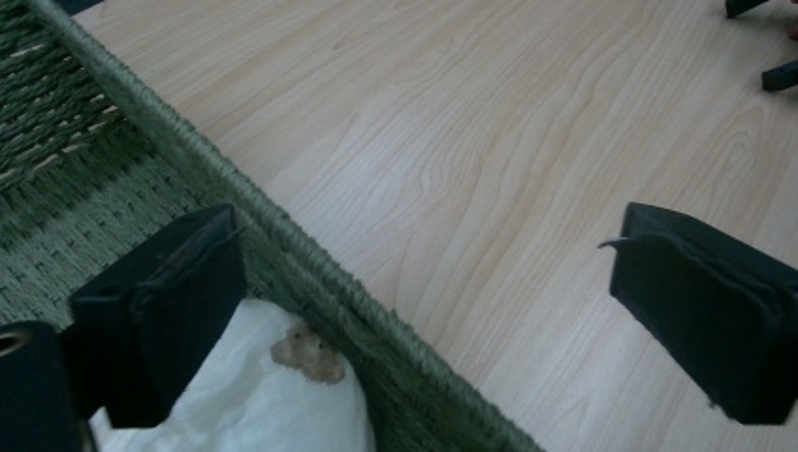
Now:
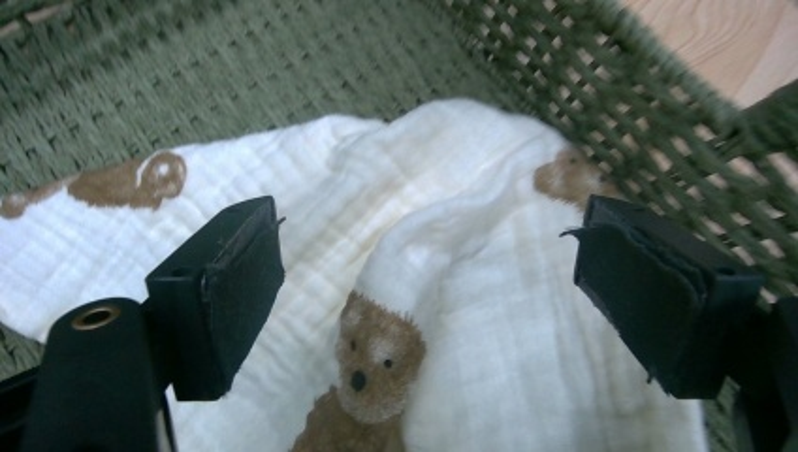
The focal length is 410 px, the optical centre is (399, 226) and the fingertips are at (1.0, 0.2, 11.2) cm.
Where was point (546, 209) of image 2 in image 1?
[284, 376]
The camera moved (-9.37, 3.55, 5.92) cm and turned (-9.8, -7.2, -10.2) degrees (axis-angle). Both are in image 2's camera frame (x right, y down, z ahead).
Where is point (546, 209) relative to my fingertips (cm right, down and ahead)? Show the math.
Same point in image 1: (284, 376)
Lens distortion: small
Corrected for the turn = (284, 376) rotated by (9.8, 7.2, 10.2) degrees = (325, 281)
Disparity in x = 325 - 546 = -221 px
Pixels from centre = 325 - 399 = -74 px
Depth = (focal length * move right - pixels from centre * move ahead) / disparity = (410 * (-9.37) - (-74) * 5.92) / (-221) = (-3841.7 - (-438.08)) / (-221) = -3403.62 / (-221) = 15.4 cm
Right of the camera = (x - centre x) * depth / focal length = (546 - 399) * 15.4 / 410 = 5.5 cm
Down from the camera = (y - centre y) * depth / focal length = (209 - 226) * 15.4 / 410 = -0.6 cm
From the fingertips = (right, down, depth) - fingertips = (5.5, -0.6, 15.4) - (1.0, 0.2, 11.2) = (4.5, -0.8, 4.2) cm
Would closing now pinch that exact spot? no
